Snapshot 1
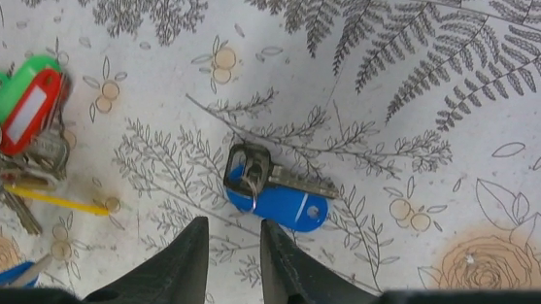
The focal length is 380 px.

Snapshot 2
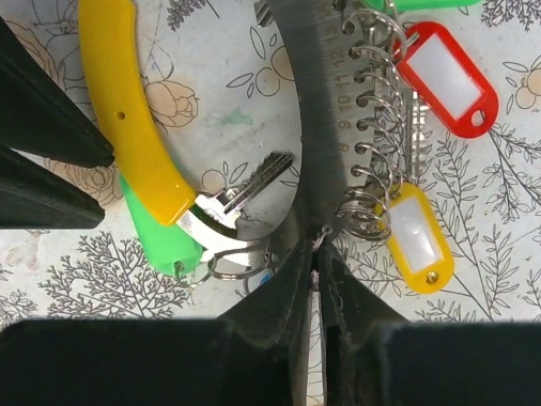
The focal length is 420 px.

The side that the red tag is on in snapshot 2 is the right.
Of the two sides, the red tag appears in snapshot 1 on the left.
